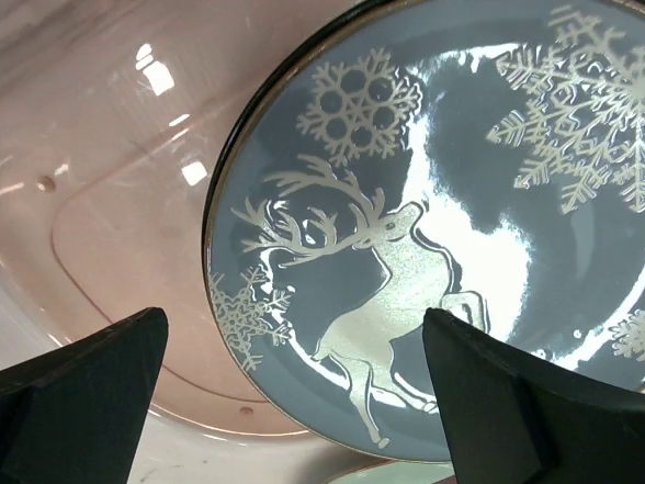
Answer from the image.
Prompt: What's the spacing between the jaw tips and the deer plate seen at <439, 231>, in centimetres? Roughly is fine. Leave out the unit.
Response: 8

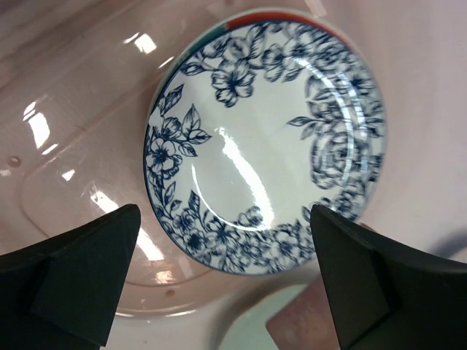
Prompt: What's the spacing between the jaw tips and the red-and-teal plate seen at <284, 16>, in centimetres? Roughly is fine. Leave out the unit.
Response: 15

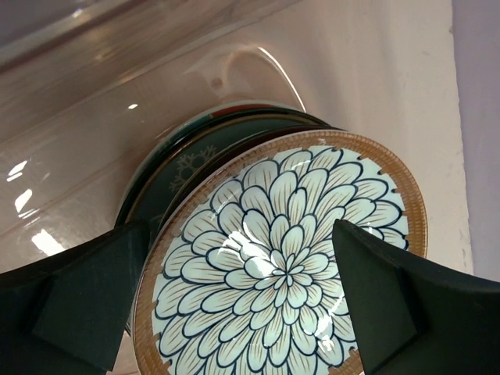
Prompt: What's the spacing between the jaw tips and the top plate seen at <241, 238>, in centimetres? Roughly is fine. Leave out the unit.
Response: 4

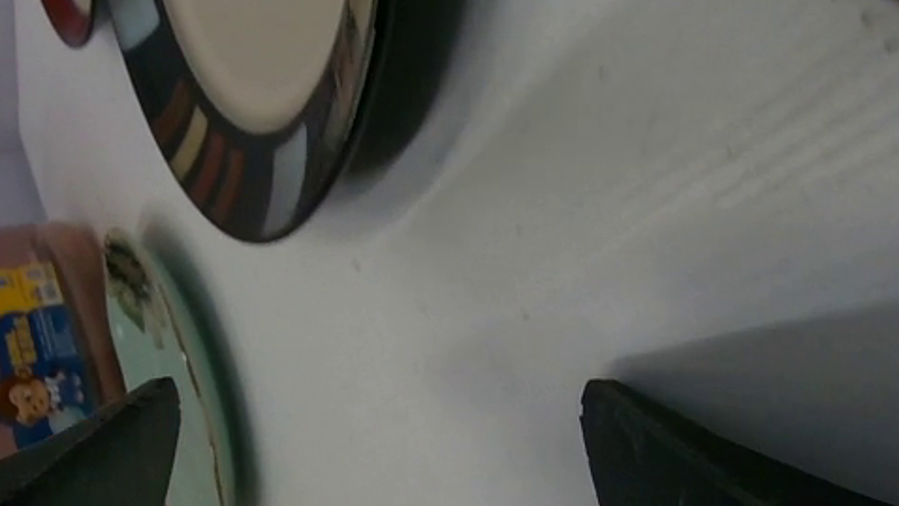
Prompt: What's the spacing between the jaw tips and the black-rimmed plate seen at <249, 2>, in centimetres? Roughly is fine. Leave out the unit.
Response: 16

